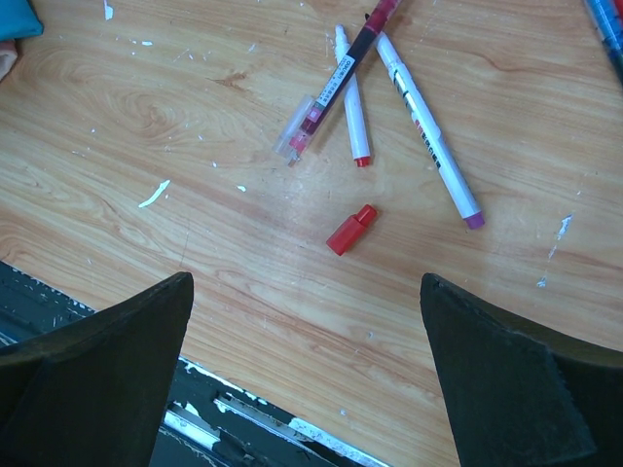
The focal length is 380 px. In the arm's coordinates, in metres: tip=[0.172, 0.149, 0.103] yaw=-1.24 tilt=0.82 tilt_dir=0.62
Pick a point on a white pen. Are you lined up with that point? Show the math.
White pen: at (463, 199)
Where the gripper would land if lowered straight down: (337, 252)
Error right in the image ≈ 0.070 m
Error up in the image ≈ 0.032 m
Image right, in the arm's axes = (cos(yaw), sin(yaw)) = (cos(-1.24), sin(-1.24)) = (0.325, -0.946)
Image up, in the arm's axes = (-sin(yaw), cos(yaw)) = (0.946, 0.325)
Move = error right × image right + error up × image up = 0.070 × (0.325, -0.946) + 0.032 × (0.946, 0.325) = (0.053, -0.056) m
New position = tip + move = (0.172, 0.149) + (0.053, -0.056) = (0.225, 0.093) m
Distance to move = √(0.053² + (-0.056)²) = 0.077 m
Lined up (within 0.02 m)? 0.077 ≥ 0.02, so no
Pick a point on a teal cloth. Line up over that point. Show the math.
Teal cloth: at (20, 23)
Where the gripper would land if lowered straight down: (337, 252)
Error right in the image ≈ -0.240 m
Error up in the image ≈ 0.162 m
Image right, in the arm's axes = (cos(yaw), sin(yaw)) = (cos(-1.24), sin(-1.24)) = (0.325, -0.946)
Image up, in the arm's axes = (-sin(yaw), cos(yaw)) = (0.946, 0.325)
Move = error right × image right + error up × image up = -0.240 × (0.325, -0.946) + 0.162 × (0.946, 0.325) = (0.075, 0.280) m
New position = tip + move = (0.172, 0.149) + (0.075, 0.280) = (0.247, 0.429) m
Distance to move = √(0.075² + 0.280²) = 0.290 m
Already lined up (within 0.02 m)? 0.290 ≥ 0.02, so no
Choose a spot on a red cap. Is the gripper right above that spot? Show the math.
Red cap: at (355, 224)
Where the gripper would land if lowered straight down: (337, 252)
Error right in the image ≈ 0.011 m
Error up in the image ≈ 0.017 m
Image right, in the arm's axes = (cos(yaw), sin(yaw)) = (cos(-1.24), sin(-1.24)) = (0.325, -0.946)
Image up, in the arm's axes = (-sin(yaw), cos(yaw)) = (0.946, 0.325)
Move = error right × image right + error up × image up = 0.011 × (0.325, -0.946) + 0.017 × (0.946, 0.325) = (0.020, -0.005) m
New position = tip + move = (0.172, 0.149) + (0.020, -0.005) = (0.192, 0.144) m
Distance to move = √(0.020² + (-0.005)²) = 0.021 m
Lined up (within 0.02 m)? 0.021 ≥ 0.02, so no
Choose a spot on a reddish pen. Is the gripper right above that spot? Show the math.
Reddish pen: at (295, 138)
Where the gripper would land if lowered straight down: (337, 252)
Error right in the image ≈ -0.023 m
Error up in the image ≈ 0.067 m
Image right, in the arm's axes = (cos(yaw), sin(yaw)) = (cos(-1.24), sin(-1.24)) = (0.325, -0.946)
Image up, in the arm's axes = (-sin(yaw), cos(yaw)) = (0.946, 0.325)
Move = error right × image right + error up × image up = -0.023 × (0.325, -0.946) + 0.067 × (0.946, 0.325) = (0.056, 0.044) m
New position = tip + move = (0.172, 0.149) + (0.056, 0.044) = (0.228, 0.193) m
Distance to move = √(0.056² + 0.044²) = 0.071 m
Lined up (within 0.02 m)? 0.071 ≥ 0.02, so no
